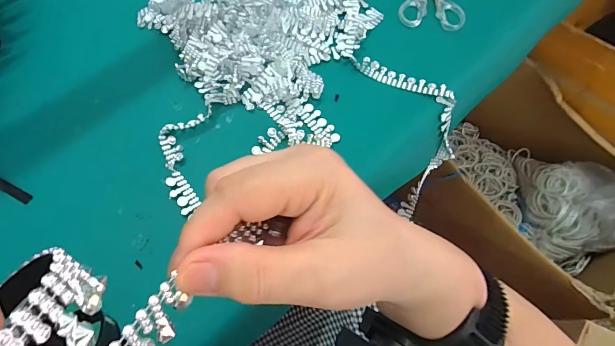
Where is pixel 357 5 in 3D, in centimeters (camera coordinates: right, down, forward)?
(6.3, -21.6, 45.9)

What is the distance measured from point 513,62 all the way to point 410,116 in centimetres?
21.4

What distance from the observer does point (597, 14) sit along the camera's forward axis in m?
1.11

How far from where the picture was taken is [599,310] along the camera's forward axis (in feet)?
2.33

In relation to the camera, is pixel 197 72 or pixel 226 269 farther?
pixel 197 72

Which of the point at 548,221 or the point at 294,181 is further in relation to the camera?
the point at 548,221

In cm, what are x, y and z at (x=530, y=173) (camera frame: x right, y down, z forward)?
(59.9, -0.1, 102.9)

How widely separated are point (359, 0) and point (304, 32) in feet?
0.32

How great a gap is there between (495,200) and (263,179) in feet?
3.46

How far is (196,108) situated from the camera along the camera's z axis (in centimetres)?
39.9

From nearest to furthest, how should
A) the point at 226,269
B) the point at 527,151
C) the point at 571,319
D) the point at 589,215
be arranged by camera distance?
the point at 226,269 < the point at 571,319 < the point at 589,215 < the point at 527,151

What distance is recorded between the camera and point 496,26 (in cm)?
48.5

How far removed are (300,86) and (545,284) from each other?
2.184ft

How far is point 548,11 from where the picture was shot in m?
0.53

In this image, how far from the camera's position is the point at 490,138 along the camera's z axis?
3.877 feet

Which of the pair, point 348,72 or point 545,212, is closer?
point 348,72

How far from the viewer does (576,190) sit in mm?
937

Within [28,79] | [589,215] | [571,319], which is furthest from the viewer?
[589,215]

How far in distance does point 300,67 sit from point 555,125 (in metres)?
0.94

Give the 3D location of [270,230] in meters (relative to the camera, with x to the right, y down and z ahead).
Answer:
(-0.018, 0.026, 0.163)

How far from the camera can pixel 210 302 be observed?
0.32 m

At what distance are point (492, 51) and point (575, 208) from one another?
2.163 feet

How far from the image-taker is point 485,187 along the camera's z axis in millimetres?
1055
